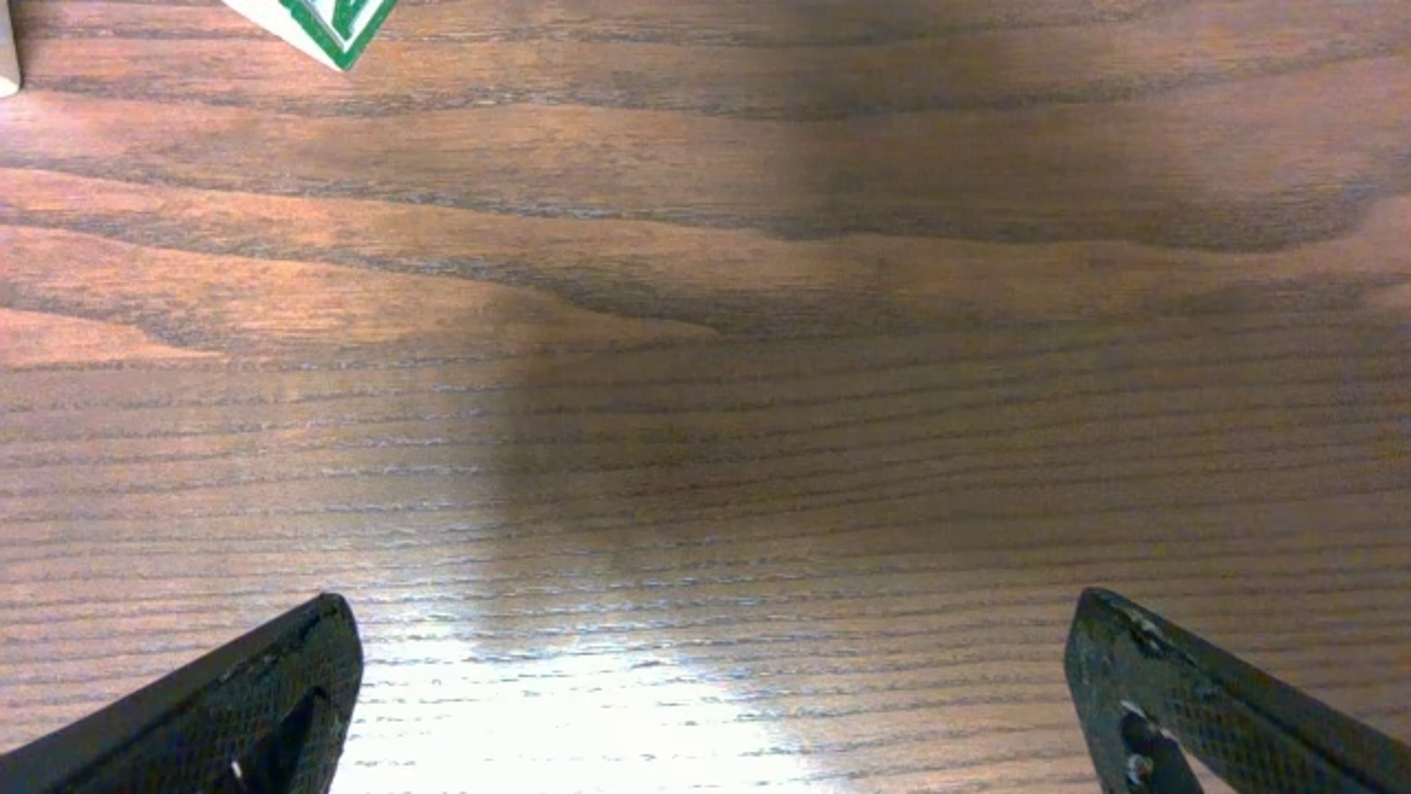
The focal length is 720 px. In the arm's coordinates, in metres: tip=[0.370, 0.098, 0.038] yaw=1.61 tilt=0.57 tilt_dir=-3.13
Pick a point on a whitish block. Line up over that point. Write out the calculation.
Whitish block: at (320, 36)
Going straight down, the gripper lands at: (695, 602)
Gap right in the image: about -0.077 m
Gap up in the image: about 0.113 m
Image right, in the arm's axes = (cos(yaw), sin(yaw)) = (cos(1.61), sin(1.61)) = (-0.039, 0.999)
Image up, in the arm's axes = (-sin(yaw), cos(yaw)) = (-0.999, -0.039)
Move = gap right * image right + gap up * image up = -0.077 * (-0.039, 0.999) + 0.113 * (-0.999, -0.039) = (-0.110, -0.081) m
Goal = tip + move = (0.370, 0.098) + (-0.110, -0.081) = (0.260, 0.017) m
Distance to move = sqrt((-0.110)^2 + (-0.081)^2) = 0.137 m
Lined up before moving (within 0.02 m)? 0.137 >= 0.02, so no
